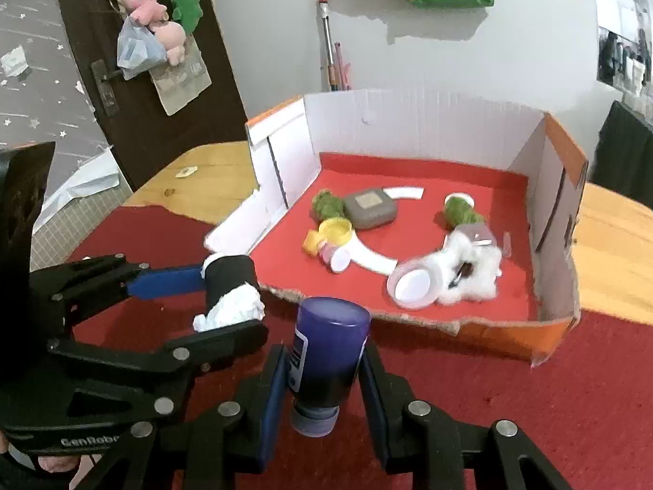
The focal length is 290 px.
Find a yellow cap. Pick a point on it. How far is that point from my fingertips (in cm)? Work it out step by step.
Where the fingertips would meet: pixel (324, 358), depth ≈ 12.9 cm
Yellow cap: pixel (338, 230), depth ≈ 26.8 cm
Ahead = object depth - fingertip depth = 26.8 - 12.9 = 13.9 cm
Right of the fingertips ≈ 1.4 cm
Down from the fingertips ≈ -8.0 cm
Total distance = √(ahead² + right² + down²) = √(13.9² + 1.4² + (-8.0)²) = 16.1 cm
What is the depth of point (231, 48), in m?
1.148
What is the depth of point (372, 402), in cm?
8.5
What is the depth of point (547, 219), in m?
0.196
